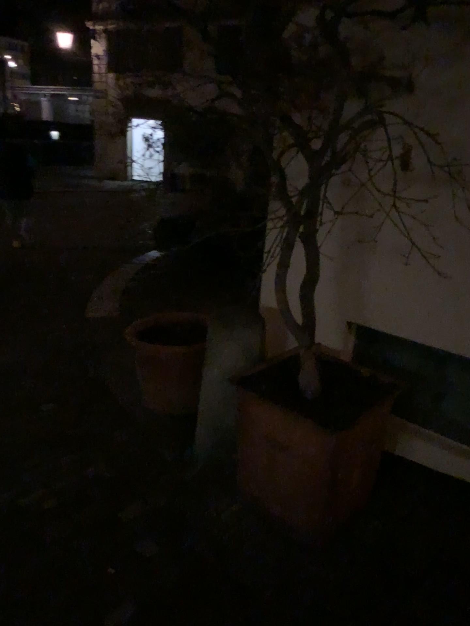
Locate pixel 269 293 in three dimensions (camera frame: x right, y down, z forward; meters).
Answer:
(0.18, -0.06, 2.58)

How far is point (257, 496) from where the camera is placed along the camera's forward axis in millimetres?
2102

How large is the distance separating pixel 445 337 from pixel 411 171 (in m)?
0.71

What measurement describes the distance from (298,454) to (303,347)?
1.25ft

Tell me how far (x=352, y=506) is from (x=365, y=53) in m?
1.71

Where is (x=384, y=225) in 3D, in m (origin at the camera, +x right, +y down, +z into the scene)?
(0.59, -0.32, 2.03)

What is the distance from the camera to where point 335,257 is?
2.31m

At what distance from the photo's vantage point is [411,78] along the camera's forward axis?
6.28 feet

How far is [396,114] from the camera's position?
4.43 feet

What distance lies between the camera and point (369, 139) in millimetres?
1635

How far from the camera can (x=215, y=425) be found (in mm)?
2348

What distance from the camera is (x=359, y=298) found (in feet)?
7.56

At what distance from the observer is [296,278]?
255cm

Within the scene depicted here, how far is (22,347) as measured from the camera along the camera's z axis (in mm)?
3881

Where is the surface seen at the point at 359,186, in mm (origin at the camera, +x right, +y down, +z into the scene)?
(360, -345, 1475)
